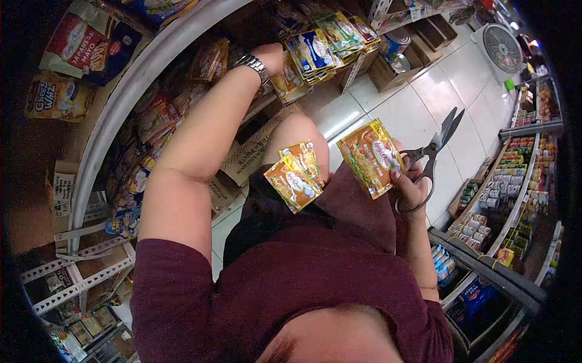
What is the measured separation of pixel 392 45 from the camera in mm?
561

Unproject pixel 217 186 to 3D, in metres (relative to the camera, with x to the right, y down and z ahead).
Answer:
(-0.254, 0.030, 0.658)

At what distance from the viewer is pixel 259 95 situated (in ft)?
1.338

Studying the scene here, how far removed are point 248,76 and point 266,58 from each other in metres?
0.066

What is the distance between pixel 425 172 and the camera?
216 mm

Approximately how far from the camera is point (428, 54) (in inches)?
34.03

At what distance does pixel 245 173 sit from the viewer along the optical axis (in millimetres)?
581

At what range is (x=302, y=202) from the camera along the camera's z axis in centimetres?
37.8

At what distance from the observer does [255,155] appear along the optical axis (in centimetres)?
56.8

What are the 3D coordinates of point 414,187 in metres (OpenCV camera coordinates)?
(0.193, 0.014, 0.230)

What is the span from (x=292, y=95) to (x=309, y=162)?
0.592 feet

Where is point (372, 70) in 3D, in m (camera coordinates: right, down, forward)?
(0.474, -0.595, 0.812)

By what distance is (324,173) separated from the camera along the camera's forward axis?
1.465ft

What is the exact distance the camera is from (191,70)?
0.306 metres
